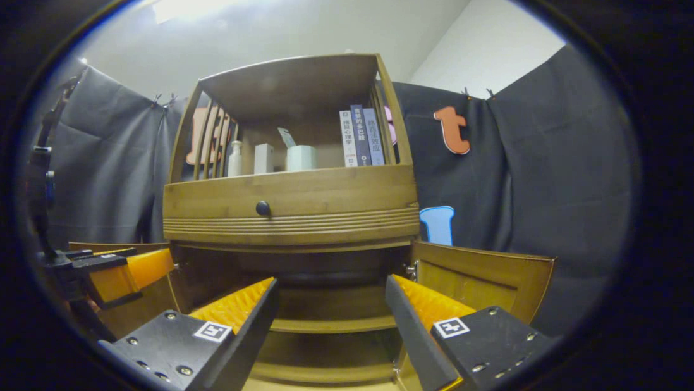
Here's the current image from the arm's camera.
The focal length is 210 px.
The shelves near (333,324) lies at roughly 39.5 cm from the camera.
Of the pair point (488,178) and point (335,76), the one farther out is point (488,178).
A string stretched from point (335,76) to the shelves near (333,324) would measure 84.9 cm.
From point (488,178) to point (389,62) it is 234.2 cm.
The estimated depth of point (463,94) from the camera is 94.5 cm.
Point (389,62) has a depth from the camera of 215.4 cm.
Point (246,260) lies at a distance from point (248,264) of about 1.6 cm.
